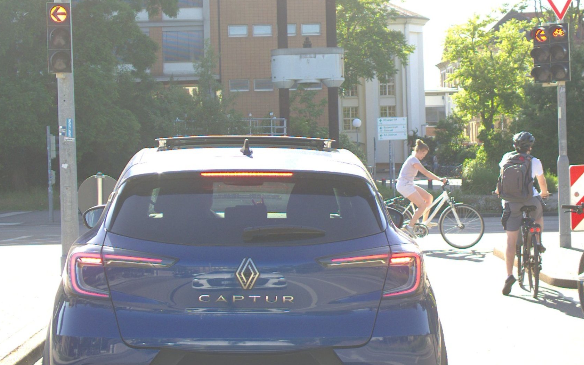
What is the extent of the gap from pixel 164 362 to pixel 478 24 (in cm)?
7595

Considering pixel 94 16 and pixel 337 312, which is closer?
pixel 337 312

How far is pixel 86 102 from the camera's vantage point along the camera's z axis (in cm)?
5246

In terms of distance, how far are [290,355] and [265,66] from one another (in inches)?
2956

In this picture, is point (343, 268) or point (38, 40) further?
point (38, 40)

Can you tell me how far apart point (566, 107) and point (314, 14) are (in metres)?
42.6

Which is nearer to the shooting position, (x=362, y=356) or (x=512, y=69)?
(x=362, y=356)

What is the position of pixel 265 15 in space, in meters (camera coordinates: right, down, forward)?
(-1.76, -11.09, 79.33)

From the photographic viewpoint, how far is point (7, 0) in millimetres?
49905

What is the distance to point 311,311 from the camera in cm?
491

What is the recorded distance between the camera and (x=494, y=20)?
72524mm

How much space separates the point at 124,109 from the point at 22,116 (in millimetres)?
5266

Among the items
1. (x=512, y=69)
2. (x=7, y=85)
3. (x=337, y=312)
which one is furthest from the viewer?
(x=512, y=69)

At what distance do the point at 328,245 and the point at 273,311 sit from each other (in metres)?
0.36

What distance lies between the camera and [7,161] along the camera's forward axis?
2043 inches

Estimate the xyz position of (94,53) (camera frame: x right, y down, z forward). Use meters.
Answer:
(-8.84, -5.74, 53.08)

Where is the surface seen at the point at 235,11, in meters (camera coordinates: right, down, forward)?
(-3.75, -11.35, 79.32)

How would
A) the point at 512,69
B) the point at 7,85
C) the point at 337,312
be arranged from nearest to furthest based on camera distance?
the point at 337,312
the point at 7,85
the point at 512,69

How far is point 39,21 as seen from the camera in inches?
2029

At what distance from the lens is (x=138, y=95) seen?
6365cm

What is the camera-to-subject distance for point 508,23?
6885 cm

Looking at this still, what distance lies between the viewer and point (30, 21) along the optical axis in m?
50.9

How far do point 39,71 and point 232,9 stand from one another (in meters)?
28.6
